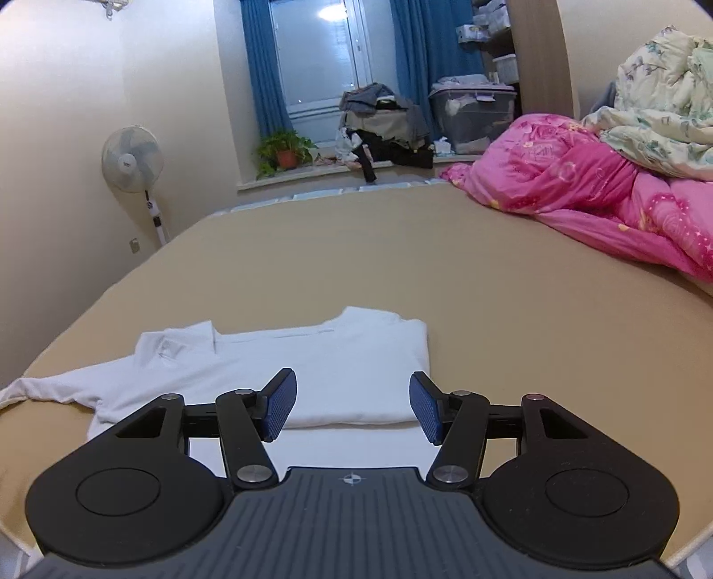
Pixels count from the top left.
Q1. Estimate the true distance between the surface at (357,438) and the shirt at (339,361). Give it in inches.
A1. 4.1

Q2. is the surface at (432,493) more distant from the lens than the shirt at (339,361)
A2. no

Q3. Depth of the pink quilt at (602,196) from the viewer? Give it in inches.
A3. 27.2

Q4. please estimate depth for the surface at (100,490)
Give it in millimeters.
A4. 42

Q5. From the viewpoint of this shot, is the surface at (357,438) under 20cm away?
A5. no

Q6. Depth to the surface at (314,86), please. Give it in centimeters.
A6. 228.2

